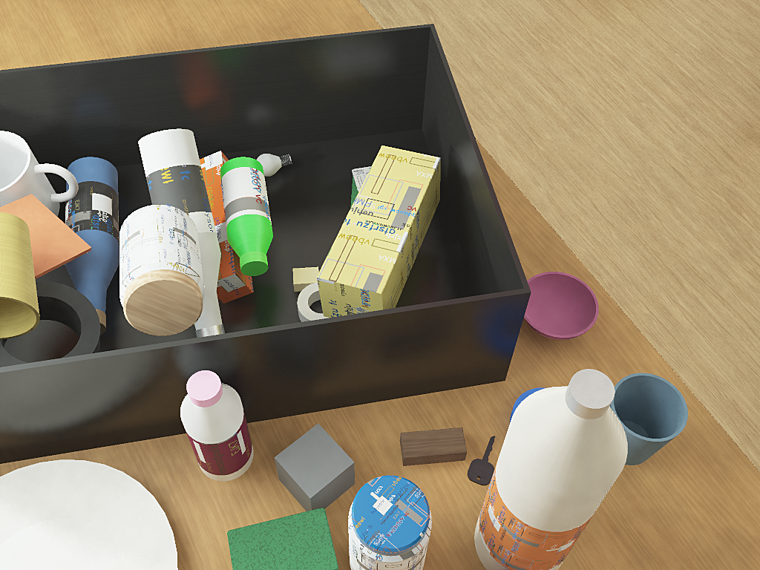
Range to the jar at (160, 271)? A rough figure will do. 751mm
Estimate, in the real 3D scene, the distance from the spot at (12, 510) to the jar at (160, 271). A rough figure will do. 285mm
camera to the bottle at (217, 427) distance pls
A rough figure will do. 751mm
Next, the distance between the spot at (611, 134) and the bottle at (217, 427). A rough figure will do. 1657mm
